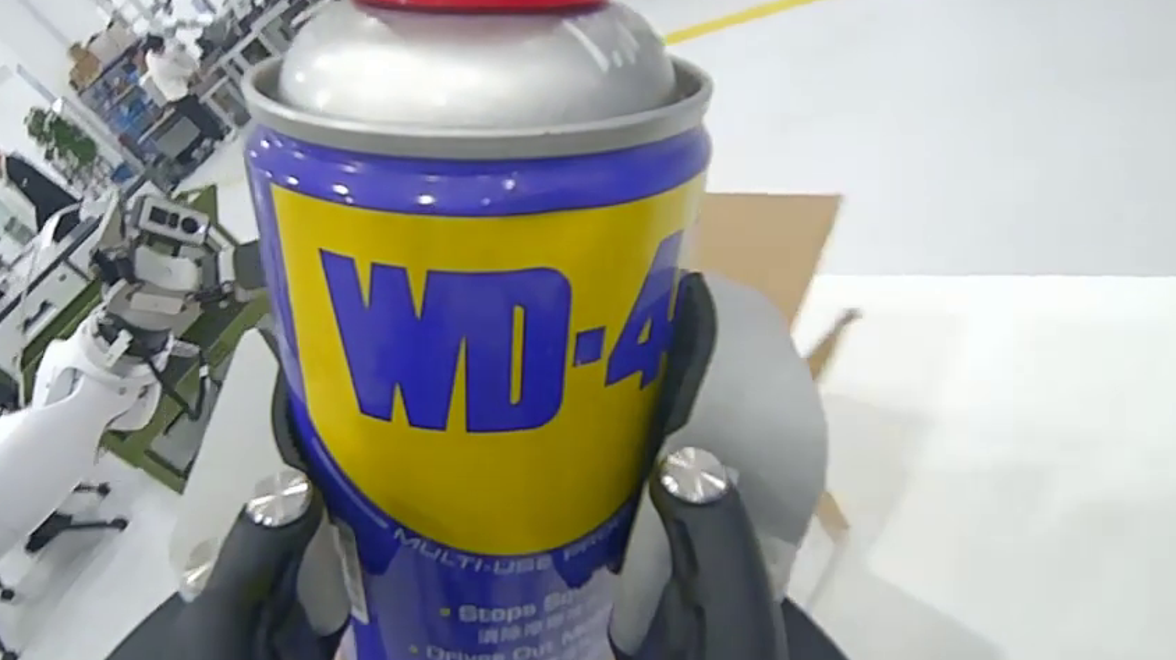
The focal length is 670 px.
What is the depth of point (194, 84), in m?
4.839
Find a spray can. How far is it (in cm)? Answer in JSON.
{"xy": [475, 151], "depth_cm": 7.1}
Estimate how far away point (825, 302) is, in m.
0.568
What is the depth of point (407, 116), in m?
0.072
